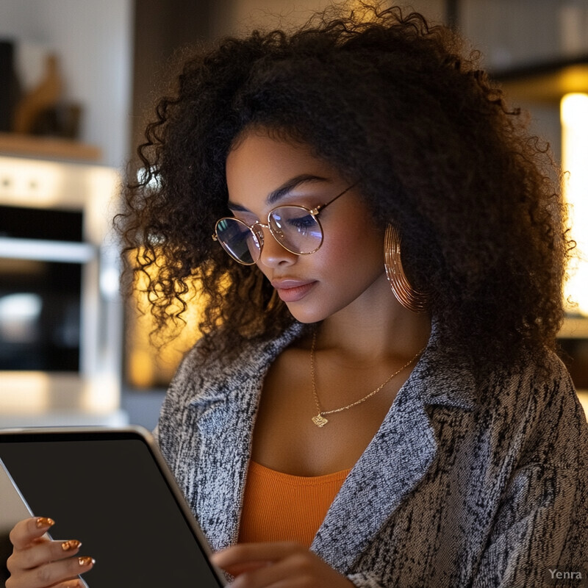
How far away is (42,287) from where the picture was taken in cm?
290

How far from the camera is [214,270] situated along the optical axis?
1367 mm

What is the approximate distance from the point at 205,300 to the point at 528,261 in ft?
1.82

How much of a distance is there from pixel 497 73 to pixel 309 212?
2044 millimetres

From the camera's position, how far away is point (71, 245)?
2.93m

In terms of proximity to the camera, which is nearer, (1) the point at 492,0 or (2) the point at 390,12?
(2) the point at 390,12

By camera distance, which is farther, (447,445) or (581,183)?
(581,183)

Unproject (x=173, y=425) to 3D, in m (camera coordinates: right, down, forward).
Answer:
(-0.18, 0.20, 1.27)

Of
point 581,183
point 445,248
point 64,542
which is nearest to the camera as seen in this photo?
point 64,542

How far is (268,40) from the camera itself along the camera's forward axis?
115 cm

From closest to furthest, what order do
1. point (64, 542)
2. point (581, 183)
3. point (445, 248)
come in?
point (64, 542) < point (445, 248) < point (581, 183)

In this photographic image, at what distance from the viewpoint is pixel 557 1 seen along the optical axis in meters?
2.76

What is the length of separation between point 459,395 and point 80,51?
2389 millimetres

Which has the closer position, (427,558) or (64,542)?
(64,542)

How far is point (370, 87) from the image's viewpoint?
0.97m

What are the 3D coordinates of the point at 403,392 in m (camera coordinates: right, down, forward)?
(0.14, 0.13, 1.10)

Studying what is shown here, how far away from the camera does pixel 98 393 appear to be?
2967mm

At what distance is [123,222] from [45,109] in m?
1.77

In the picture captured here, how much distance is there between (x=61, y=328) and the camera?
2936 mm

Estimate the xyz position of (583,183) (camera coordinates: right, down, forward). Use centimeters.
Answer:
(91, -35, 264)

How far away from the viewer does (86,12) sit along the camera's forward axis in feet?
9.79

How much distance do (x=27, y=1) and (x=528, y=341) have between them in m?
2.49

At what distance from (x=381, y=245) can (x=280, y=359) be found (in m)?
0.28
